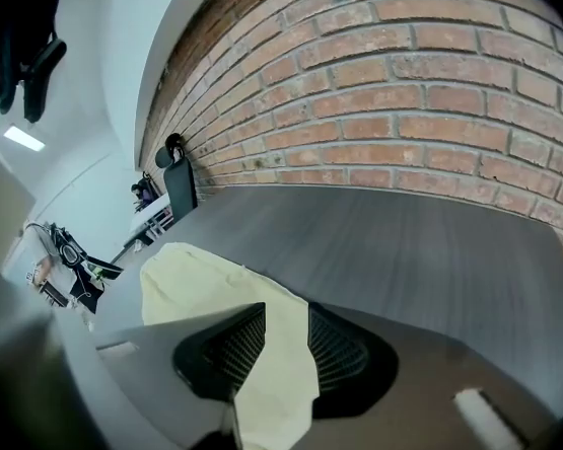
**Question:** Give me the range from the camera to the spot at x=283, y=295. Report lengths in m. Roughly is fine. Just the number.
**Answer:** 0.21

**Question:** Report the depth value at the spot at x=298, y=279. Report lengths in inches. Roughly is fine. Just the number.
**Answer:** 9

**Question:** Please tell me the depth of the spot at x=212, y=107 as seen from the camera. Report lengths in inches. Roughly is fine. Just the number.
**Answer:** 19

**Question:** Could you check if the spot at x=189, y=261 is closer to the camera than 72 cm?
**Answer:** yep

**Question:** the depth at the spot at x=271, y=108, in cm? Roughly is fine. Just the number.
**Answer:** 37

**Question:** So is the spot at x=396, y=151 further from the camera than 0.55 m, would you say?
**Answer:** nope

